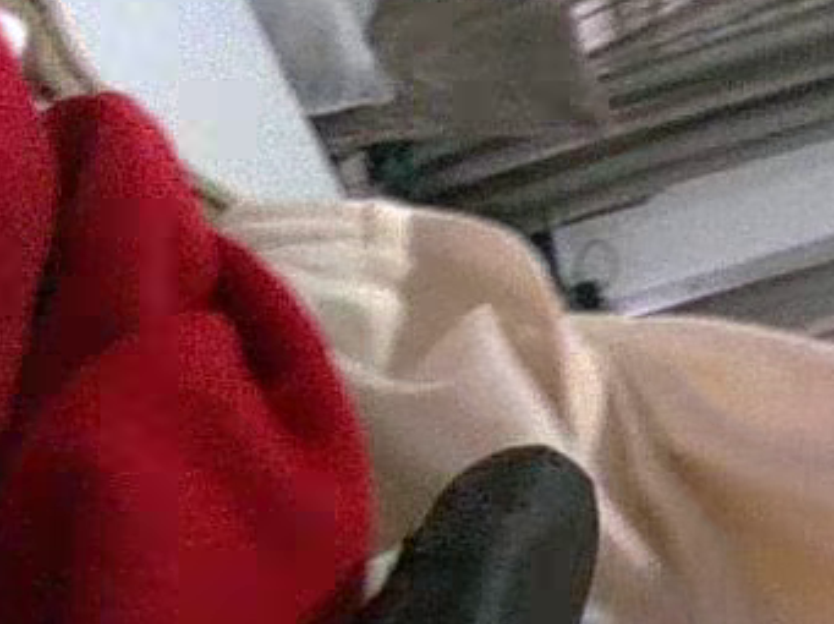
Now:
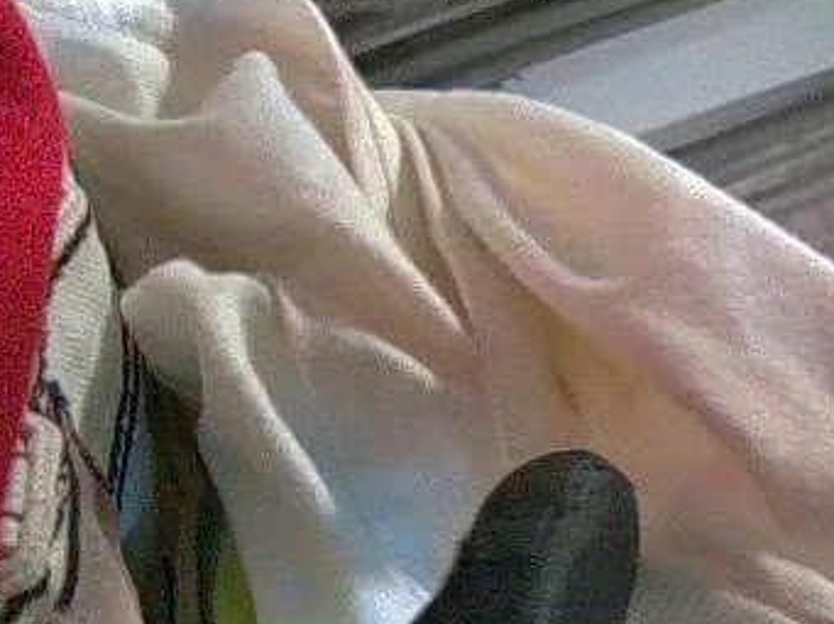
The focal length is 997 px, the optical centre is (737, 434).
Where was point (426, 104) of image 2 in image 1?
[630, 330]
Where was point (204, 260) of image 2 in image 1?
hidden
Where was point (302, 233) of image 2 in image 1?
hidden
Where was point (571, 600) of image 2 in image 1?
on the gripper
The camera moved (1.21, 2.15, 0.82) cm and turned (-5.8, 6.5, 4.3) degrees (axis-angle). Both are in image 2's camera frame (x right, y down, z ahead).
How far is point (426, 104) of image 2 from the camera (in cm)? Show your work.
In image 1: (630, 330)
Lens distortion: small
Without the rotation = (630, 330) rotated by (5.8, -6.5, -4.3) degrees = (499, 236)
Shift in y = 236 − 104 = 132 px
Pixels from centre = 236 − 434 = -198 px
Depth = (focal length × move down − pixels from centre × move ahead) ÷ shift = (997 × 2.15 − (-198) × 0.82) ÷ 132 = (2143.55 − (-162.36)) ÷ 132 = 2305.91 ÷ 132 = 17.5 cm
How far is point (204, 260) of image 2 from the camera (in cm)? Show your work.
In image 1: hidden, so can't triangulate
Depth ≈ 15.0 cm
